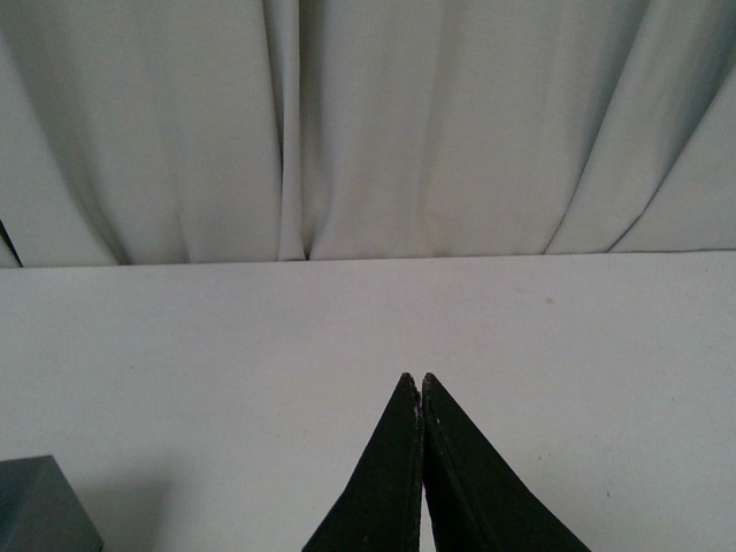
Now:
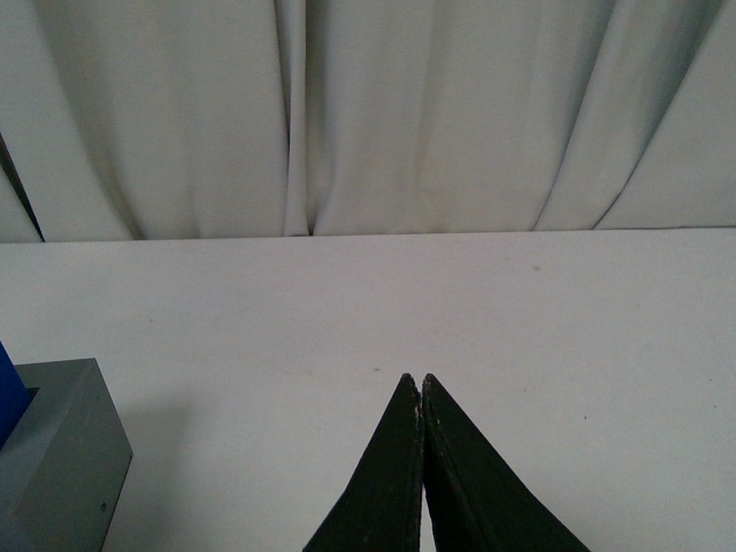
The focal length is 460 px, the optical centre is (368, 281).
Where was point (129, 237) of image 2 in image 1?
[113, 262]
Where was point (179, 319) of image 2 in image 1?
[163, 363]
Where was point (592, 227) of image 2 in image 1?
[607, 250]
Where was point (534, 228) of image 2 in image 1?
[545, 251]
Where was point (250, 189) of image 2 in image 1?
[241, 212]
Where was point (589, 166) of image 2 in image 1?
[607, 188]
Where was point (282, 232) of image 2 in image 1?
[276, 257]
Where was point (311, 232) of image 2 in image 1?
[307, 257]
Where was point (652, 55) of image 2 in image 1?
[681, 72]
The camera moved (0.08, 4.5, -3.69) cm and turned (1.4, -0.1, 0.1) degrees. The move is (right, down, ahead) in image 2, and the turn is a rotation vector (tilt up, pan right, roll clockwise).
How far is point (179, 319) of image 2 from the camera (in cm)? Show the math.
Same point in image 1: (163, 363)
Lens distortion: small
Without the rotation = (163, 363) rotated by (-1.4, 0.1, -0.1) degrees = (163, 375)
Parallax in y = 375 − 319 = 56 px
Pixels from centre = 375 − 281 = 94 px
Depth = (focal length × move down − pixels from centre × move ahead) ÷ parallax = (460 × 4.5 − 94 × (-3.69)) ÷ 56 = (2070 − (-346.86)) ÷ 56 = 2416.86 ÷ 56 = 43.2 cm
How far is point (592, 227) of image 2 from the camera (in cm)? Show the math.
Same point in image 1: (607, 250)
Lens distortion: small
Without the rotation = (607, 250) rotated by (-1.4, 0.1, -0.1) degrees = (608, 261)
Parallax in y = 261 − 227 = 34 px
Pixels from centre = 261 − 281 = -20 px
Depth = (focal length × move down − pixels from centre × move ahead) ÷ parallax = (460 × 4.5 − (-20) × (-3.69)) ÷ 34 = (2070 − 73.8) ÷ 34 = 1996.2 ÷ 34 = 58.7 cm
